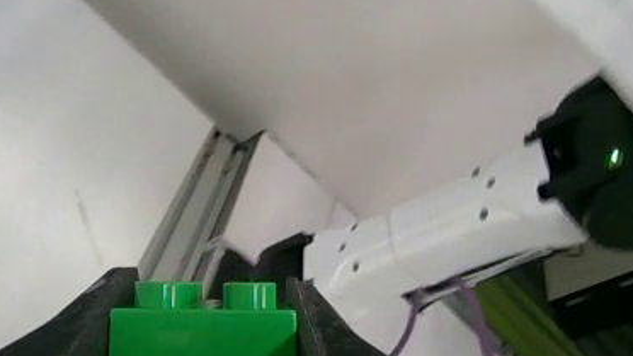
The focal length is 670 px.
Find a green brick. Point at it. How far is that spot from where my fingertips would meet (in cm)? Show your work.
Where the fingertips would meet: at (209, 290), depth ≈ 14.9 cm
Green brick: at (171, 329), depth ≈ 11.4 cm
Ahead = object depth - fingertip depth = 11.4 - 14.9 = -3.5 cm
Right of the fingertips ≈ -0.5 cm
Down from the fingertips ≈ 0.3 cm
Distance = sqrt(ahead^2 + right^2 + down^2) = sqrt((-3.5)^2 + (-0.5)^2 + 0.3^2) = 3.5 cm
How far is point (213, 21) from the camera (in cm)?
74.4
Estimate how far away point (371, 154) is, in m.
0.802
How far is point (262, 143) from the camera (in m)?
0.814
